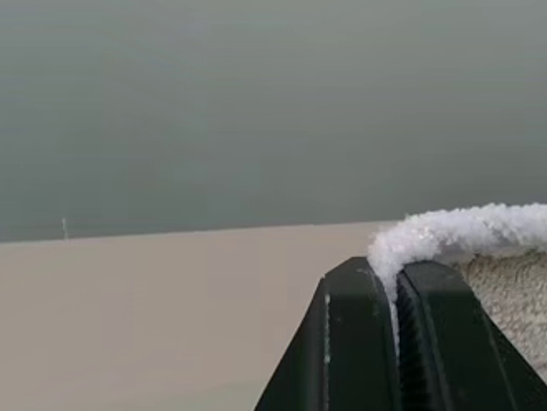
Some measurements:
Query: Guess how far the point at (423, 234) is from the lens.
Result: 91 mm
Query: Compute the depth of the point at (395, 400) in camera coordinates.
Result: 65 mm
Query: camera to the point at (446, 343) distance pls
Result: 71 mm
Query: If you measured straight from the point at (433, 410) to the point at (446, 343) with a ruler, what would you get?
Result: 9 mm
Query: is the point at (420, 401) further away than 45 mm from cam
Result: Yes
